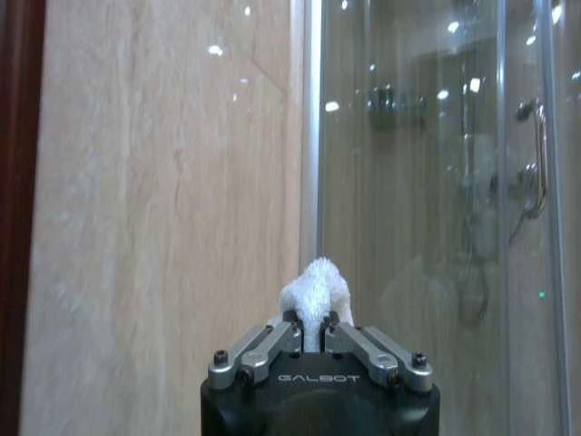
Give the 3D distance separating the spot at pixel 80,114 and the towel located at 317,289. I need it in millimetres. It comes to 230 mm.
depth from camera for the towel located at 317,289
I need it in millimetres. Around 167 mm.
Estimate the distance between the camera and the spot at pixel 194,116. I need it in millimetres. The camera is 359 mm from the spot at pixel 194,116.
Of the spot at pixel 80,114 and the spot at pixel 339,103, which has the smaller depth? The spot at pixel 80,114 sits closer.
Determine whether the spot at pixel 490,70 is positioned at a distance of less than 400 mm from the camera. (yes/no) No.
